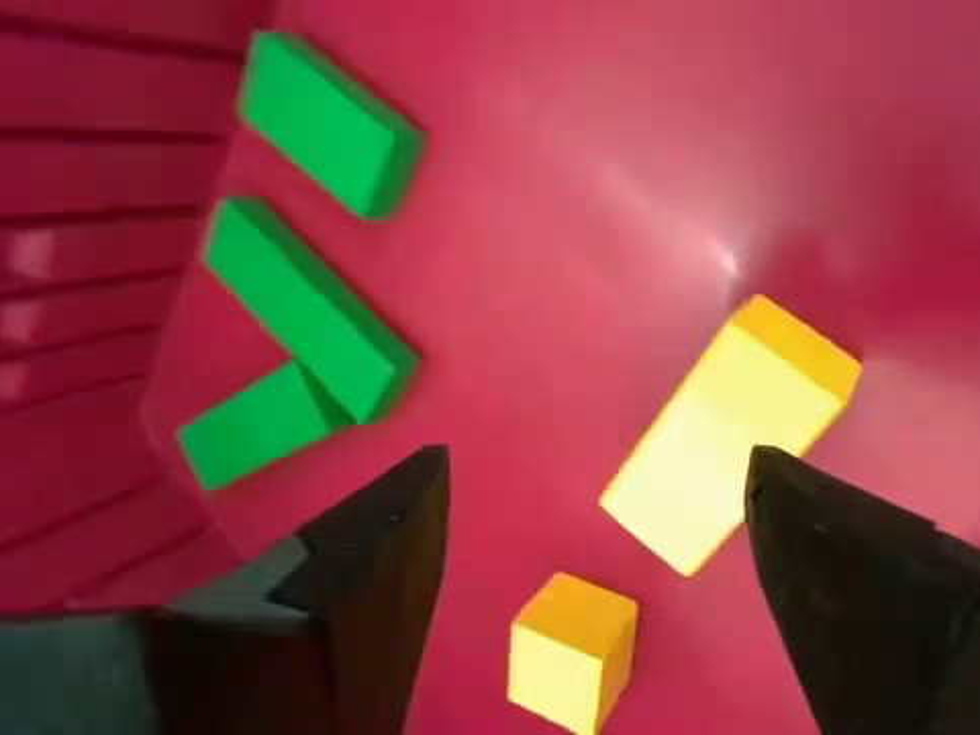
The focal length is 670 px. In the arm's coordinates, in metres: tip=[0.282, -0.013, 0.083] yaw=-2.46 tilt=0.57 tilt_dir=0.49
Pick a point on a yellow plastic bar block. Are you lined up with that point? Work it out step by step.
Yellow plastic bar block: pixel (764, 390)
Going straight down, the gripper lands at: (714, 396)
Offset right in the image ≈ 0.011 m
Offset up in the image ≈ 0.003 m
Image right, in the arm's axes = (cos(yaw), sin(yaw)) = (cos(-2.46), sin(-2.46)) = (-0.777, -0.630)
Image up, in the arm's axes = (-sin(yaw), cos(yaw)) = (0.630, -0.777)
Move = offset right × image right + offset up × image up = 0.011 × (-0.777, -0.630) + 0.003 × (0.630, -0.777) = (-0.007, -0.009) m
Goal = tip + move = (0.282, -0.013) + (-0.007, -0.009) = (0.275, -0.022) m
Distance to move = √((-0.007)² + (-0.009)²) = 0.011 m
Lined up (within 0.02 m)? 0.011 < 0.02, so yes
